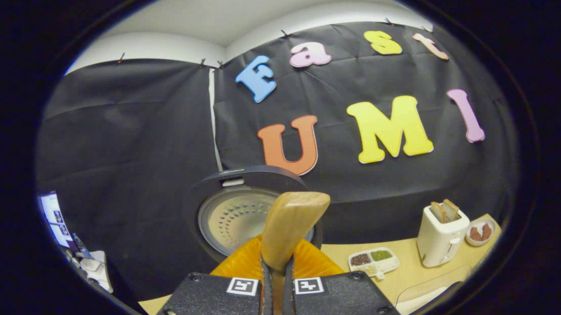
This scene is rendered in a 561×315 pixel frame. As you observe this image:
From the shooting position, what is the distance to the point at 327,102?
0.728 meters

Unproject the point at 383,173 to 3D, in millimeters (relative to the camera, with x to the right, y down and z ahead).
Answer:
(436, 66, 582)

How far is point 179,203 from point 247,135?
61.2cm

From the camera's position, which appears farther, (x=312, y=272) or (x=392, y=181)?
(x=392, y=181)

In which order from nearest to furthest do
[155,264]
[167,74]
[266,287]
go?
[266,287]
[155,264]
[167,74]

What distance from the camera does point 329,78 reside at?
72.5cm

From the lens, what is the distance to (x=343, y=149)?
67.6 cm

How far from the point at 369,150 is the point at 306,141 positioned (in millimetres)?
293

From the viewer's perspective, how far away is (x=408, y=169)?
525 millimetres

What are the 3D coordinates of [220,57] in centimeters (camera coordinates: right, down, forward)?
(-56.6, -114.0, 122.9)

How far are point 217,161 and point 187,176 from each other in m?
0.229

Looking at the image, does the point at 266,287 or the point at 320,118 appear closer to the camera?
the point at 266,287

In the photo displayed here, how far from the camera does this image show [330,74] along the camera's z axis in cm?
72.1

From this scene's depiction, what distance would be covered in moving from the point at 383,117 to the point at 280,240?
75.0cm

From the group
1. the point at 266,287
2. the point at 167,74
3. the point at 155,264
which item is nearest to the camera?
the point at 266,287

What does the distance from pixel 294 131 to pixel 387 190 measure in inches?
20.88

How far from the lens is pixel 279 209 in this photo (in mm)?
87

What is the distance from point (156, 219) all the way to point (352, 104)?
1.232 m

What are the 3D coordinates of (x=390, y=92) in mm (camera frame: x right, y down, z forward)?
(530, -370, 582)

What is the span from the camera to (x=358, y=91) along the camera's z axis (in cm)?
66.2

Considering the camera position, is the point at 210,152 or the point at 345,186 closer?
the point at 345,186

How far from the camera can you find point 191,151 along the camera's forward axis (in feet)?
3.015

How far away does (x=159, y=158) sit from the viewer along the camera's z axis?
2.492 feet
